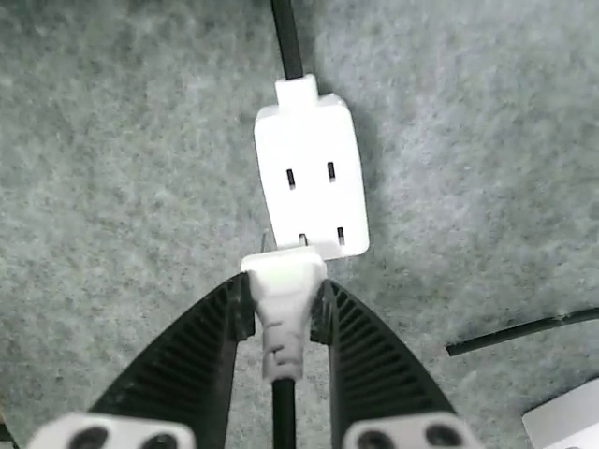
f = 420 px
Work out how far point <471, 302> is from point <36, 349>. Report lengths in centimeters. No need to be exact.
18 cm
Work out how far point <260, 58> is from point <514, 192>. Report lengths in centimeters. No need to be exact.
9 cm
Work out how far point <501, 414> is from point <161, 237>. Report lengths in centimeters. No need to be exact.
17 cm
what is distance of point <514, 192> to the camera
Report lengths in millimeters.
143 mm
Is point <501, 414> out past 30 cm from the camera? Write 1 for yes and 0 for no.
0
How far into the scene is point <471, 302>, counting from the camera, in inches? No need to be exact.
6 in
